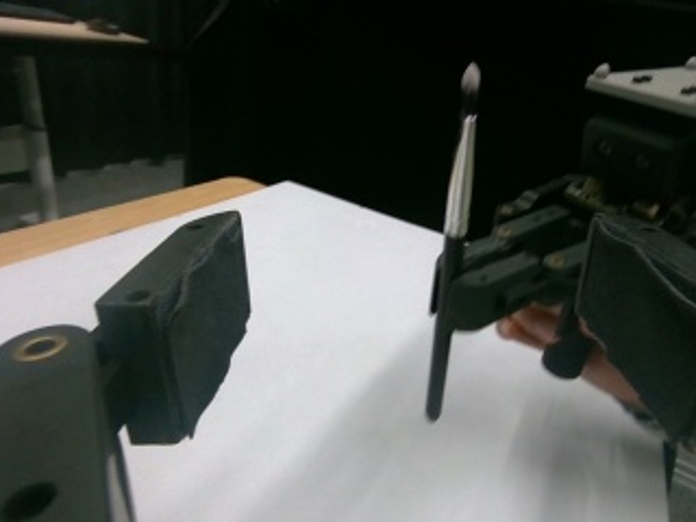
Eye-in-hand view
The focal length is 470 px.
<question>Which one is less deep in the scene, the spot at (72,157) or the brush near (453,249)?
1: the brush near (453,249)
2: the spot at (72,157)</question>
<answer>1: the brush near (453,249)</answer>
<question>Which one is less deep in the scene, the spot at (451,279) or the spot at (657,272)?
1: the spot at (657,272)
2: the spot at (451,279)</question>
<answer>1: the spot at (657,272)</answer>
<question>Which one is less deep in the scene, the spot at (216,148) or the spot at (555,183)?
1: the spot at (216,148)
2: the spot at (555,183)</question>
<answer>2: the spot at (555,183)</answer>
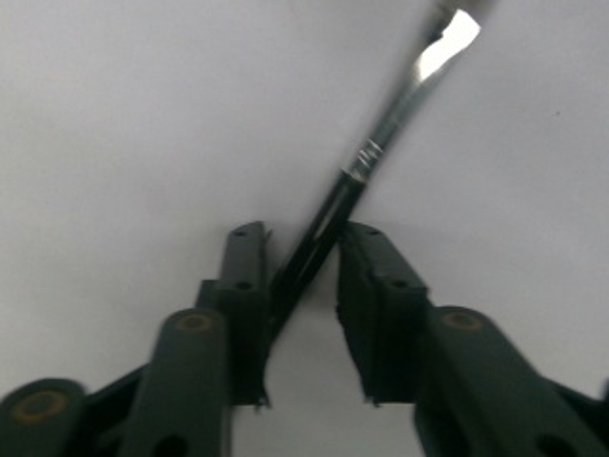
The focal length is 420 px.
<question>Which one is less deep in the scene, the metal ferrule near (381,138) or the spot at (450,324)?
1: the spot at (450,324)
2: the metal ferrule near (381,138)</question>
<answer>1: the spot at (450,324)</answer>
